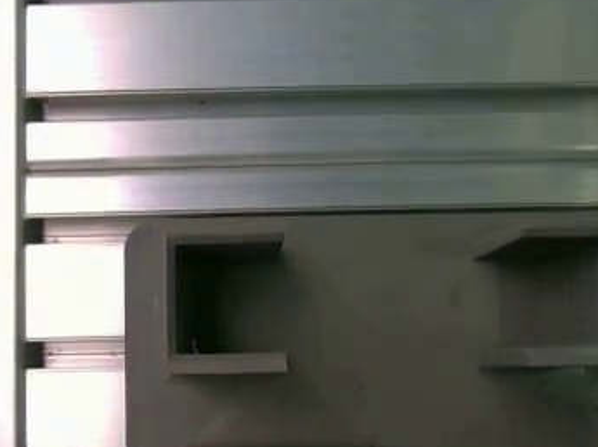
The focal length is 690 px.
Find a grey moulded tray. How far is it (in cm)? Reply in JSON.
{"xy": [576, 302], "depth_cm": 20.0}
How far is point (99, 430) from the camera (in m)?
0.218
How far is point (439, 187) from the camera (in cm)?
22.2
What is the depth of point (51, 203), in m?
0.224
